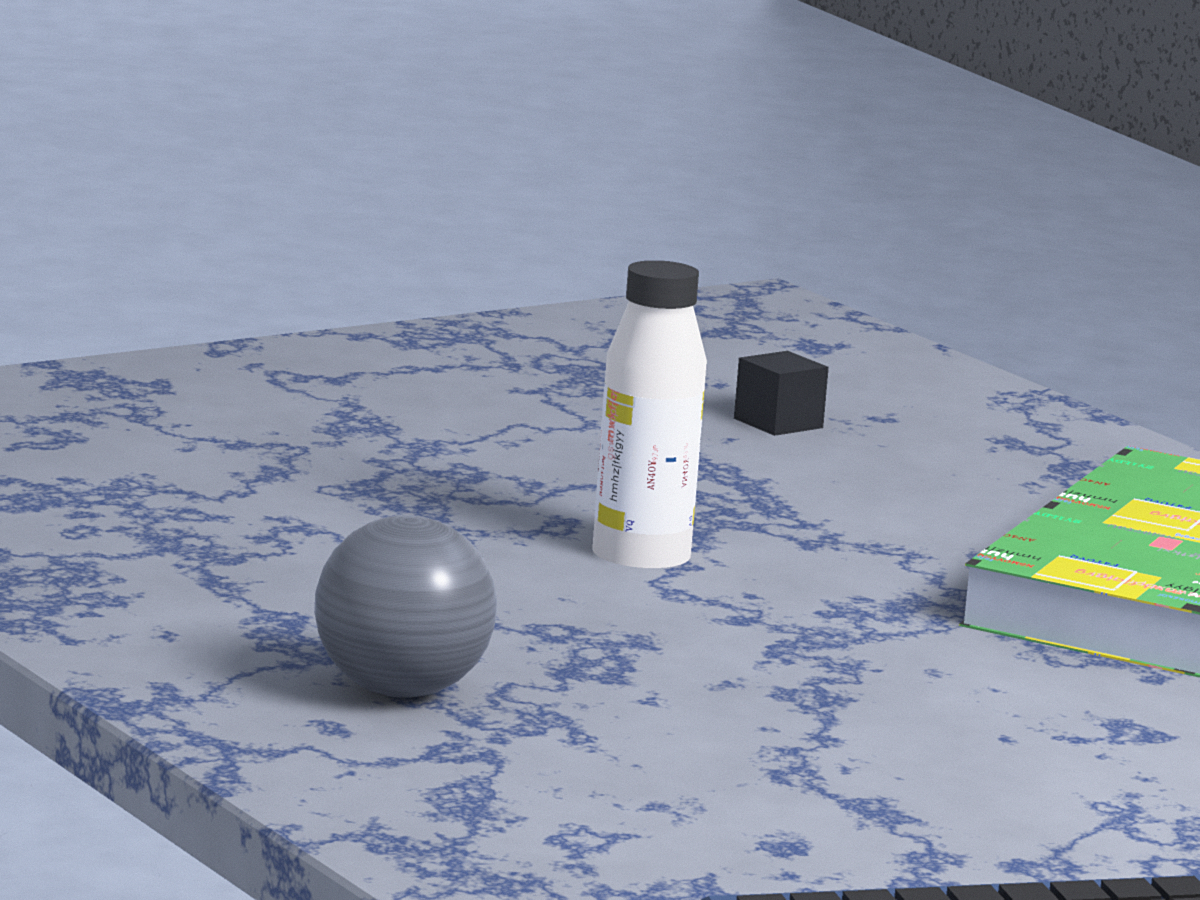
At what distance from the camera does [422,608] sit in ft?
5.570

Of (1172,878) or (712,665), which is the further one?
(712,665)

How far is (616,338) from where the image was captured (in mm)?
1898

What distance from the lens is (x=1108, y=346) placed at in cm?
499.7

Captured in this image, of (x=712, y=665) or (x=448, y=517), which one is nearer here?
(x=712, y=665)

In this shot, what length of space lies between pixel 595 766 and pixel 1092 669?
250 millimetres

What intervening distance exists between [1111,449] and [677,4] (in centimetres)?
461.1

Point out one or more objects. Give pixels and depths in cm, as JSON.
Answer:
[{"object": "ball", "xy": [405, 606], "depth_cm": 169.7}, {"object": "cube", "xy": [781, 393], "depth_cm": 210.8}]

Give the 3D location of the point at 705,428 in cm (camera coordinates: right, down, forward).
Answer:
(5.0, -1.0, 211.6)

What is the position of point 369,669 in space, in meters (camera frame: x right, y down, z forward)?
(-0.087, 0.083, 1.709)

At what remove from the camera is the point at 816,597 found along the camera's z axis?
6.197 feet

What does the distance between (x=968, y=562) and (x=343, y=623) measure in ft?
0.964

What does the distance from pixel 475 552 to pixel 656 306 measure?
200 millimetres

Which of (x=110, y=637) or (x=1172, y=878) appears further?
(x=110, y=637)

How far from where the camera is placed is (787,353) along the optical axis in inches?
84.21

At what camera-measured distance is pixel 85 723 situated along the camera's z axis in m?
1.699

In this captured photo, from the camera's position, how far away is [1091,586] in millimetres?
1841

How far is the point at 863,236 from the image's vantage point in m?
5.402
